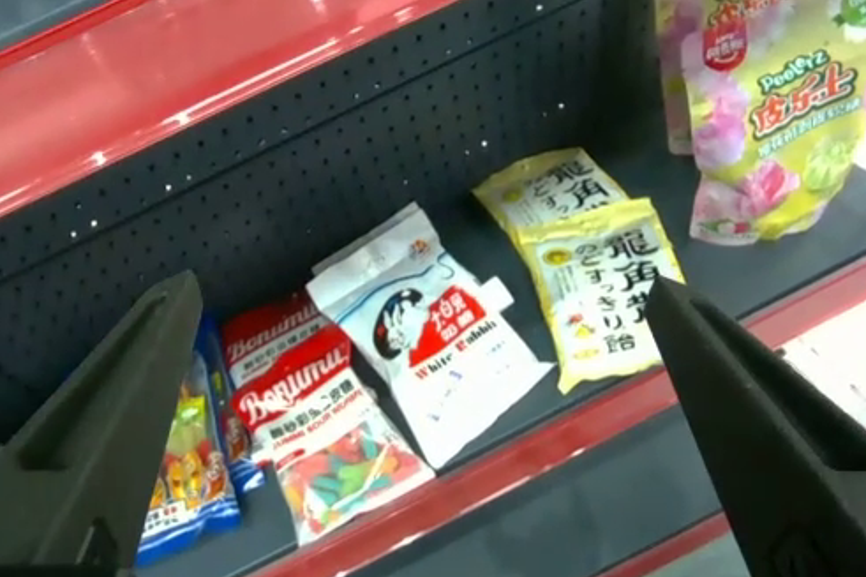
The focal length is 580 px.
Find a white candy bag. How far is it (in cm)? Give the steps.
Pixel: (397, 293)
Edges: (353, 251), (494, 418)
Size in the image = √((494 - 353)² + (418 - 251)²) = 219 px
Real size ≈ 20.9 cm
Depth = focal length × real size / size in the image = 580 × 20.9 / 219 = 55.4 cm
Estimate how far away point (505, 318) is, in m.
0.556
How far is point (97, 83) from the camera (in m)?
0.173
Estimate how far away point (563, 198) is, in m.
0.607
